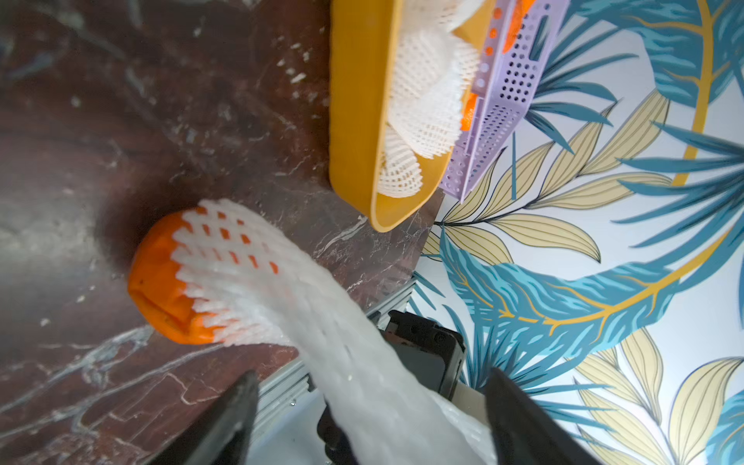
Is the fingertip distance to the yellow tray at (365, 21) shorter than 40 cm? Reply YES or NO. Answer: YES.
